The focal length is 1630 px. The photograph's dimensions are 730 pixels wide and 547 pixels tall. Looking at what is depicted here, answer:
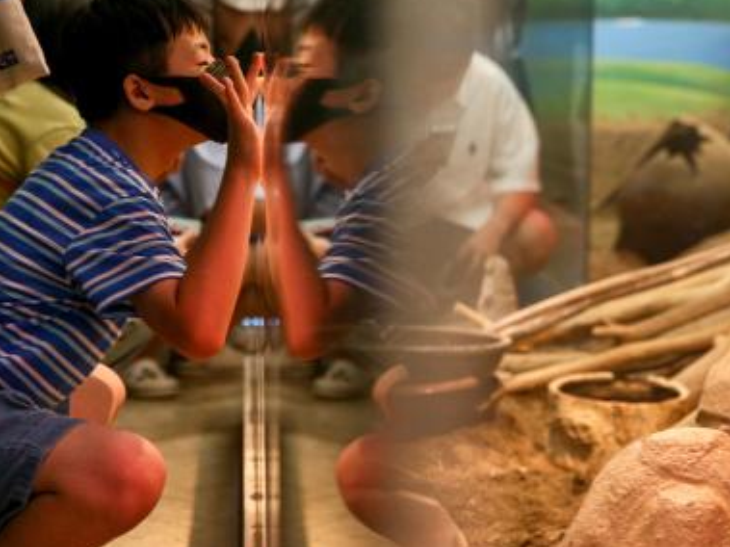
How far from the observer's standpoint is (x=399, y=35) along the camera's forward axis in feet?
3.63

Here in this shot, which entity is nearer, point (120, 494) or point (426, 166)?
point (426, 166)

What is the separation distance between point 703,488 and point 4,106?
1.14m

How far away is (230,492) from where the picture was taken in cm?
241

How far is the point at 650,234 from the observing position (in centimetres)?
628

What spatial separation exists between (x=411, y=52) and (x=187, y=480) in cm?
129

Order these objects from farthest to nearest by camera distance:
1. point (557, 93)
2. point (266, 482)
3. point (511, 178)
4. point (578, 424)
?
point (578, 424), point (266, 482), point (557, 93), point (511, 178)

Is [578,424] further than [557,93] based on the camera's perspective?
Yes

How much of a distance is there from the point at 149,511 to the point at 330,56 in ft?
3.21

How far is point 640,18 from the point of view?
251 inches

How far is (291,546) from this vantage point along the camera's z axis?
1.75 meters

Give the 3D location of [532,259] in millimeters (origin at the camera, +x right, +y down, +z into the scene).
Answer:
(158, -14, 1529)

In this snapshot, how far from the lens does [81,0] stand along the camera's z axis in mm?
1628

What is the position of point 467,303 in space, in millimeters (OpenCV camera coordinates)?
(76, 22, 1217)

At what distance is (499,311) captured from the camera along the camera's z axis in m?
1.39

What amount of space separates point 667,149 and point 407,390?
561 centimetres

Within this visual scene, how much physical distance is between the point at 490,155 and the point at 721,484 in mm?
1191

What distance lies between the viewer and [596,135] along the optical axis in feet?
21.0

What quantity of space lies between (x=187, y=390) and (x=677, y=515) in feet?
2.31

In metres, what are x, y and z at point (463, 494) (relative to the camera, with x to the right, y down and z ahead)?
(0.08, 0.18, 1.33)

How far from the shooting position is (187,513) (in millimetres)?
2310

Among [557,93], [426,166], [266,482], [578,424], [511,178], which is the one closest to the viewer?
[426,166]

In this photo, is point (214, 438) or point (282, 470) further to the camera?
point (214, 438)
